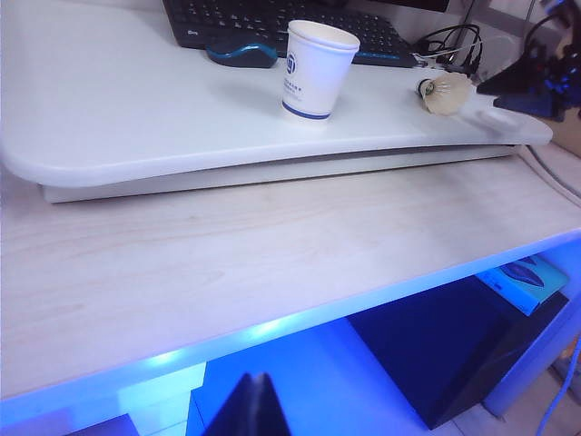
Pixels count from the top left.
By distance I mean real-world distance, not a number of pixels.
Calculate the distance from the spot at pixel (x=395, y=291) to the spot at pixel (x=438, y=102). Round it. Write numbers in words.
thirty-two centimetres
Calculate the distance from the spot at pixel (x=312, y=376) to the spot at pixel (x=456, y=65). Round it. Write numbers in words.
eighty-five centimetres
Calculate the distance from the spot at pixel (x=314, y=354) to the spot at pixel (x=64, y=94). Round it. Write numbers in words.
ninety-five centimetres
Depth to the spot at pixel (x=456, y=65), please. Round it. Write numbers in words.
ninety-seven centimetres
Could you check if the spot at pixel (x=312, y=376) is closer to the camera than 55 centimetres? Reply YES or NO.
NO
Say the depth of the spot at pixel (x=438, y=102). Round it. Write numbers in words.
fifty-eight centimetres
